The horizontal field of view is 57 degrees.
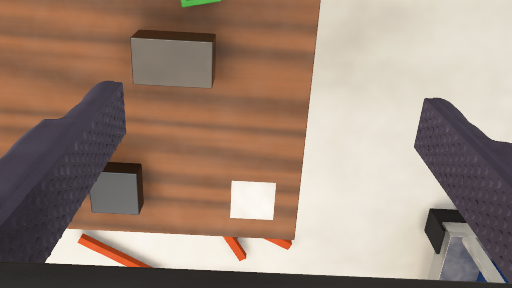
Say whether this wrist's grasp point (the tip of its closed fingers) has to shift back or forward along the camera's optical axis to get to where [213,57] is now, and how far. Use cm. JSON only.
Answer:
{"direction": "forward", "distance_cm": 37.9}

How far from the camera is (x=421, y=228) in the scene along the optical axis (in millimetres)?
1761

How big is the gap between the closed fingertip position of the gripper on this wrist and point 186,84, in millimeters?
400

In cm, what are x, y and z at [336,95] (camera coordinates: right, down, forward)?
(26.2, -15.8, 154.0)

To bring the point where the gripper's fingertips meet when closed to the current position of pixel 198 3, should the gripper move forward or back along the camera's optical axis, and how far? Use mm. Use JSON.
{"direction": "forward", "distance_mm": 375}

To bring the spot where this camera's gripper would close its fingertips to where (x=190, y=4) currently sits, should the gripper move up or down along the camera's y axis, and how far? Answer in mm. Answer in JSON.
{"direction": "up", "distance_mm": 160}

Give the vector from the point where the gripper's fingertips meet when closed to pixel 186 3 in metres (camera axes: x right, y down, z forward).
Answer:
(-0.093, -0.161, 0.375)

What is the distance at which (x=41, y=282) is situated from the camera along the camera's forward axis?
0.07 metres

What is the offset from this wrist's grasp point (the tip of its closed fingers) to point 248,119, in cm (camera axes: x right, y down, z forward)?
(-1.8, -2.2, 45.2)

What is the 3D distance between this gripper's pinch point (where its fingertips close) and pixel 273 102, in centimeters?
44.3

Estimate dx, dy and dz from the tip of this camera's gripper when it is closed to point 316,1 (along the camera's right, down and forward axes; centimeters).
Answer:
(6.8, -16.5, 38.3)

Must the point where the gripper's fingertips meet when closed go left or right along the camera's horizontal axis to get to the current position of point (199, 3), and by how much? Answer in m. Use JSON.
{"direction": "left", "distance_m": 0.077}

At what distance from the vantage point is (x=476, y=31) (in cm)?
144.7

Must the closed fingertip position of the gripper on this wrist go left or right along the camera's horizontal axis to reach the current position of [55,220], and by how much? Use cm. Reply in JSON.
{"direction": "left", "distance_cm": 6.5}

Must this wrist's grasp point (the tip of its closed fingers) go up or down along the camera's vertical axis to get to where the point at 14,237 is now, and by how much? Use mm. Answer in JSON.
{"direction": "down", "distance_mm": 35}

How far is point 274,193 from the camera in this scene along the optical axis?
0.71 meters

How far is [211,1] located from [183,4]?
0.04 meters

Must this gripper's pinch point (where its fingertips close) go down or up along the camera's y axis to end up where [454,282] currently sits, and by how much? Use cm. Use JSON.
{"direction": "down", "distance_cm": 3.6}
